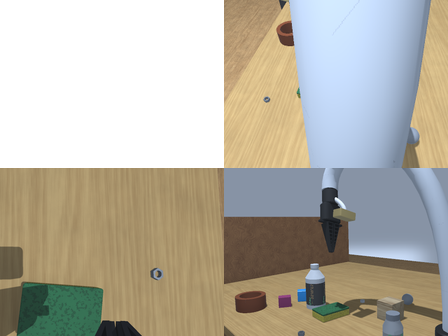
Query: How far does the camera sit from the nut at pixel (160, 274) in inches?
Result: 13.3
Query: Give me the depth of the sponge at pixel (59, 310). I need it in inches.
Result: 10.5
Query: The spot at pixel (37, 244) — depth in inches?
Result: 11.5
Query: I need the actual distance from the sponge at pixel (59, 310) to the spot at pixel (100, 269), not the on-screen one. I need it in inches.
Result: 3.3
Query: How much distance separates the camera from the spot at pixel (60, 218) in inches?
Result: 12.0
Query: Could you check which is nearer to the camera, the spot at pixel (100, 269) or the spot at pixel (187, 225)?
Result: spot at pixel (100, 269)
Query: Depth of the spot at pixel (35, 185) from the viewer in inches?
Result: 11.7
